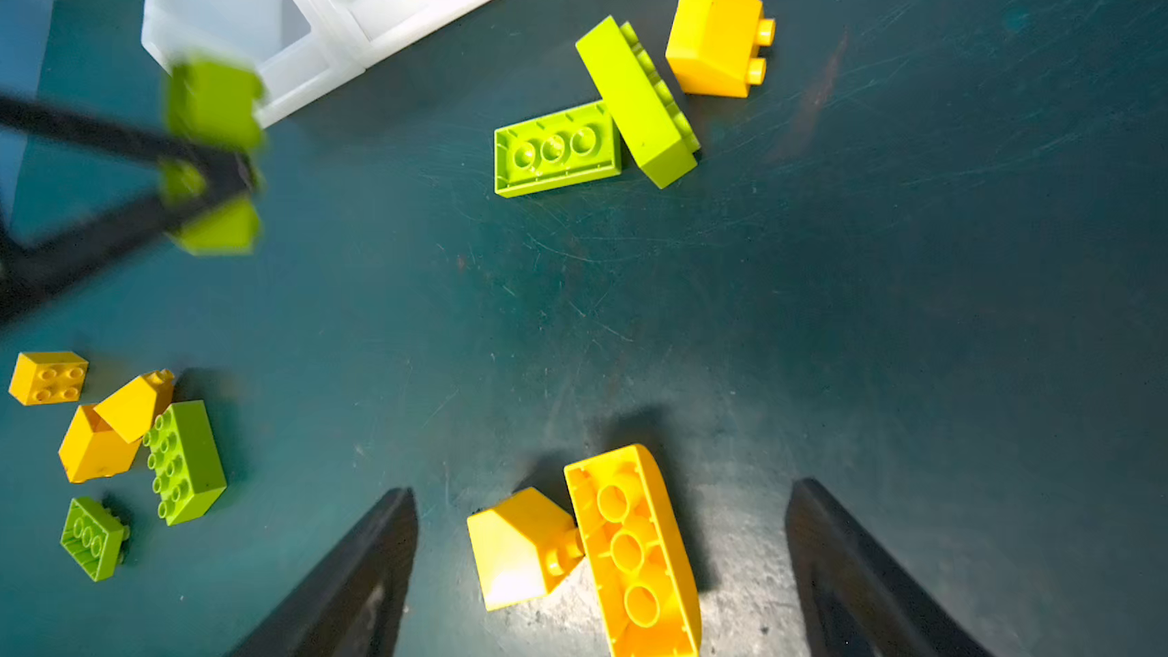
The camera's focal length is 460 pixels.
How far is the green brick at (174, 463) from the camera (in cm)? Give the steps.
True span ≈ 4.3 cm
Opposite edges: (151, 469), (216, 453)
Span in the image = sqrt((216 - 151)^2 + (469 - 453)^2) = 67 px
Distance from the camera = focal length * true span / span in the image = 460 * 4.3 / 67 = 29.5 cm
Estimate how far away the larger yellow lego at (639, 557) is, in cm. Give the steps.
True span ≈ 3.5 cm
Opposite edges: (592, 570), (683, 546)
Span in the image = sqrt((683 - 592)^2 + (570 - 546)^2) = 94 px
Distance from the camera = focal length * true span / span in the image = 460 * 3.5 / 94 = 17.1 cm
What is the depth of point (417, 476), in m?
0.239
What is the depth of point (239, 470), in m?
0.298
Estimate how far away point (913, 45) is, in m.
0.175
